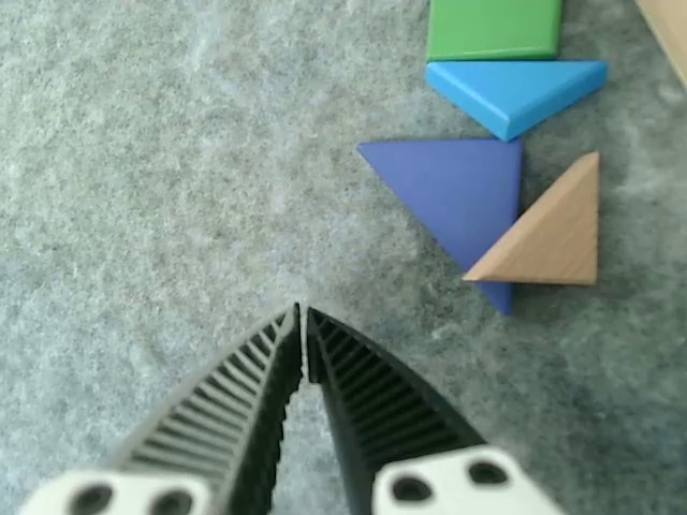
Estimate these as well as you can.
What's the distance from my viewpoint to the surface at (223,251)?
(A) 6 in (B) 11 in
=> (A) 6 in
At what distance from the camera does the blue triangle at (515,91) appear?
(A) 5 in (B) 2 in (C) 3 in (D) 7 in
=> (A) 5 in
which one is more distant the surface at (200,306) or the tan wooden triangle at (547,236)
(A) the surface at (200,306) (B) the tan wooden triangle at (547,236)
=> (A) the surface at (200,306)
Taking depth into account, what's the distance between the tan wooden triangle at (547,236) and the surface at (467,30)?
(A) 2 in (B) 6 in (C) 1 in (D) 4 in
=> (A) 2 in
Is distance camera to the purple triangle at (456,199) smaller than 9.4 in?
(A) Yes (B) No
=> (A) Yes
